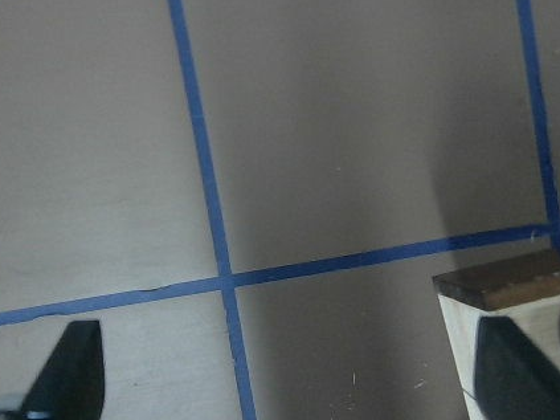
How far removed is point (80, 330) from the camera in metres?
0.13

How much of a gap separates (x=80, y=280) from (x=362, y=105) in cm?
23.6

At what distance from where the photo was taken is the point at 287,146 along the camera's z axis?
43.6 cm

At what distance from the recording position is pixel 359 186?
43.9cm

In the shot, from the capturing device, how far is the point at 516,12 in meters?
0.44

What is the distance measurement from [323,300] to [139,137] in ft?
0.57

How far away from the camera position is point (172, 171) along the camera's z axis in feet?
1.42

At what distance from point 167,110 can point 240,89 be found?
0.05 metres

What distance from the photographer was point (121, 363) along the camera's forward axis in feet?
1.43

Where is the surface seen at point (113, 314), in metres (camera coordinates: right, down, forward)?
(-0.119, 0.075, 0.434)

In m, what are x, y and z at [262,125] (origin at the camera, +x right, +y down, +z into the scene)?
(-0.012, -0.060, 0.434)

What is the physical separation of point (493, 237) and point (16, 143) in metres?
0.34

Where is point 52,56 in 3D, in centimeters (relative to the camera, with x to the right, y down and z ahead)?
(-16.3, -11.0, 42.3)

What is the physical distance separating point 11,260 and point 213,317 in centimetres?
15.0

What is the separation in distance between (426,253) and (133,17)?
26.8cm

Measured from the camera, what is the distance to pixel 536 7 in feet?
1.45

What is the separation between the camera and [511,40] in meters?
0.44

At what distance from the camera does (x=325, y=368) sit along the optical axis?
1.456ft
